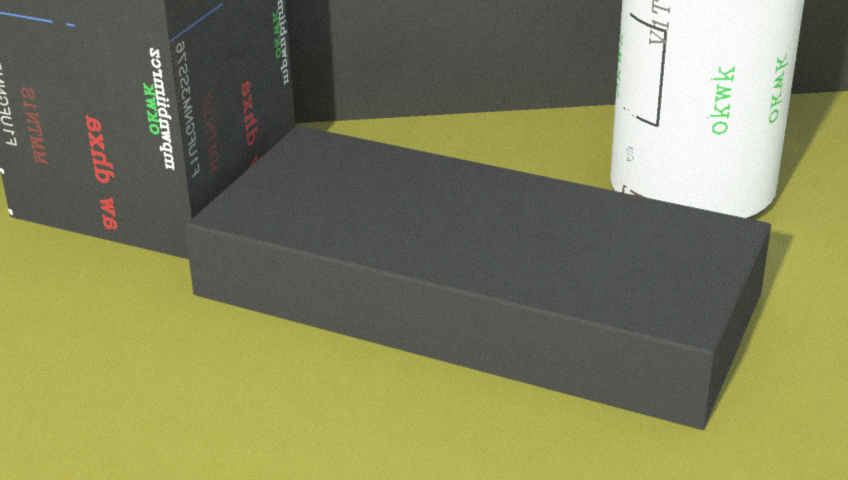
Query: The surface at column 371, row 52 is further than the box @ column 488, row 269 by how much?
Result: Around 11.4 cm deeper.
Query: Let me know how far beyond the surface at column 583, row 375 the surface at column 458, row 172 sits along the viewing direction.
Result: Estimated 5.5 cm.
Query: Need depth of the surface at column 805, row 374 from the camera.
Result: Somewhere near 36.2 cm.
Query: Compute the depth difference, the surface at column 218, row 183 minus the surface at column 561, row 354.
Result: It's 6.5 cm farther away.
